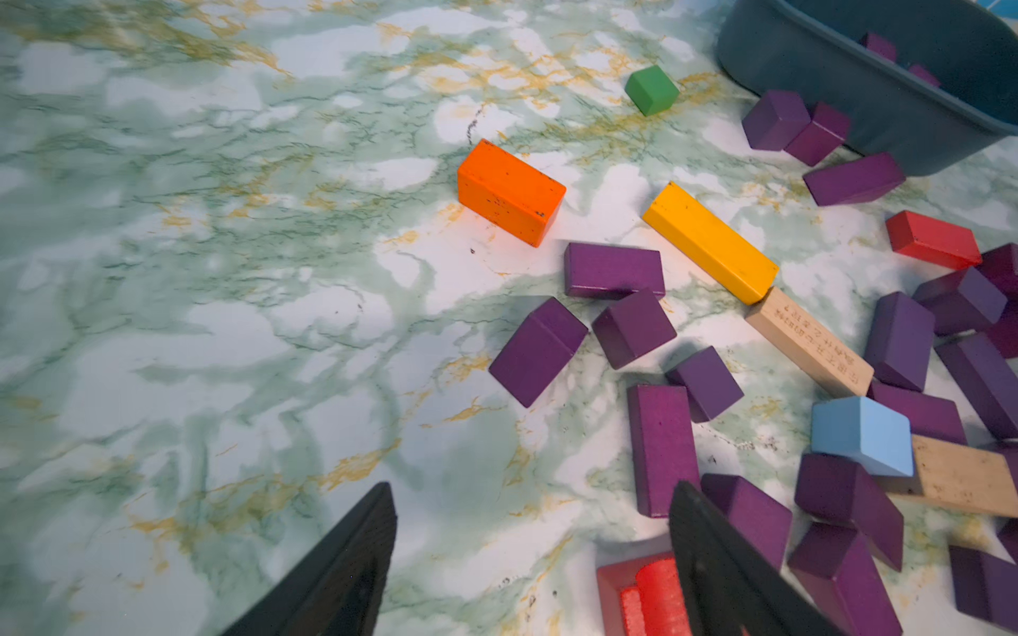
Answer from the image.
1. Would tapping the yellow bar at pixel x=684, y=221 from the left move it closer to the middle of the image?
no
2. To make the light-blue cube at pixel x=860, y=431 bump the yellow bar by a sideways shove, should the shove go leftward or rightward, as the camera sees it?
leftward
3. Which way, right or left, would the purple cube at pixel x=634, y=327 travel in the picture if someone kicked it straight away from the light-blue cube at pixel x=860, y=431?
left
